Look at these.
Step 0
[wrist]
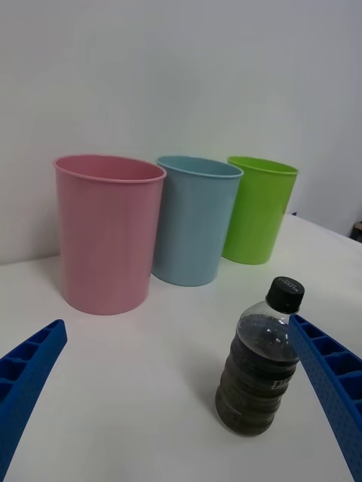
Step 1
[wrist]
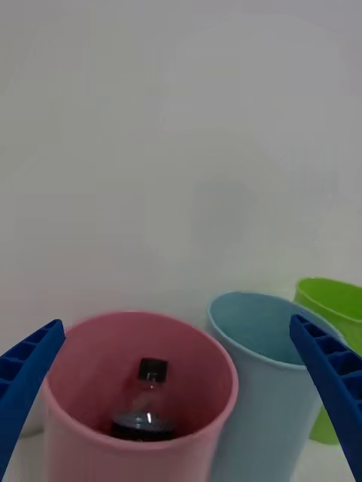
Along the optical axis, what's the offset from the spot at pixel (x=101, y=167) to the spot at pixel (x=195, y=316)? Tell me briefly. Approximately 15.2 cm.
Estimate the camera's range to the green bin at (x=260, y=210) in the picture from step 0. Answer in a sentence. I'd say 64.0 cm.
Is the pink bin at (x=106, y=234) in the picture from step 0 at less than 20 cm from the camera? No.
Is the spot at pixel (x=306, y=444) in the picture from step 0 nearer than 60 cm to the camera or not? Yes.
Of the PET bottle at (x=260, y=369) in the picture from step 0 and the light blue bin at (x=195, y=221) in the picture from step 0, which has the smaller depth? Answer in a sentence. The PET bottle is closer to the camera.
